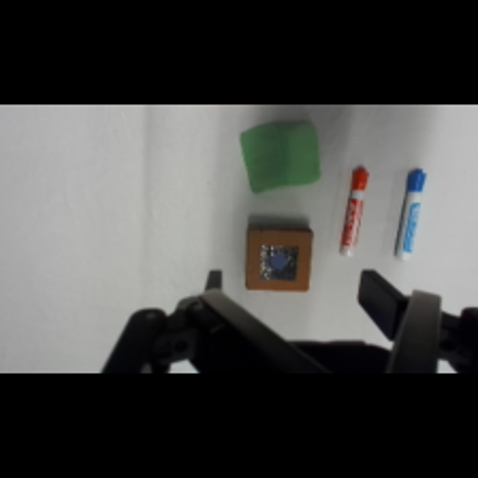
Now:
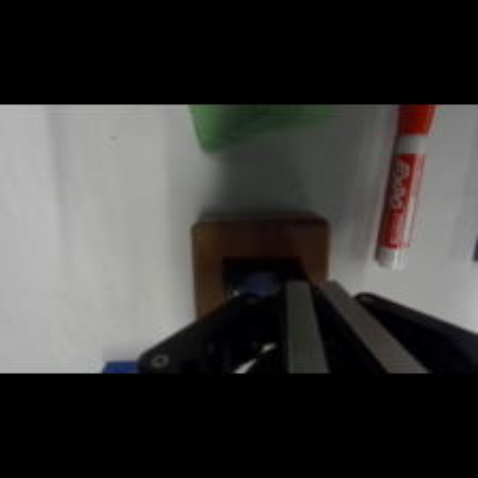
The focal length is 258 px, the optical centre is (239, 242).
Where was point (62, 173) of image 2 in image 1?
[183, 200]
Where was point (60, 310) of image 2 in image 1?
[171, 269]
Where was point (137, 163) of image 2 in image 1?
[220, 197]
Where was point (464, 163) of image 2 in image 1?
[386, 204]
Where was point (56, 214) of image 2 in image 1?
[177, 220]
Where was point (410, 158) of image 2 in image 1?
[355, 201]
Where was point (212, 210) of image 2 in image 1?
[255, 221]
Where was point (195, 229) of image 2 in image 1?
[249, 231]
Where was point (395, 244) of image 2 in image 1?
[348, 243]
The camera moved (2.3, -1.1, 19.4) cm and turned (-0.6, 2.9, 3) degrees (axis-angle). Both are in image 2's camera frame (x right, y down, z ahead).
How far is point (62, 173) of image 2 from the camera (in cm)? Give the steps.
Match in image 1: (183, 200)
Lens distortion: small
Corrected for the turn = (183, 200) rotated by (0.6, -2.9, -3) degrees = (167, 200)
Parallax in x = 167 - 62 = 105 px
Pixels from centre = 167 - 239 = -72 px
Depth = (focal length · move right - pixels from centre · move ahead) / parallax = (258 · 2.3 - (-72) · 19.4) / 105 = (593.4 - (-1396.8)) / 105 = 1990.2 / 105 = 19.0 cm
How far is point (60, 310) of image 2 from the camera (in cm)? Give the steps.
Match in image 1: (171, 269)
Lens distortion: small
Corrected for the turn = (171, 269) rotated by (0.6, -2.9, -3) degrees = (158, 271)
Parallax in x = 158 - 60 = 98 px
Pixels from centre = 158 - 239 = -81 px
Depth = (focal length · move right - pixels from centre · move ahead) / parallax = (258 · 2.3 - (-81) · 19.4) / 98 = (593.4 - (-1571.4)) / 98 = 2164.8 / 98 = 22.1 cm
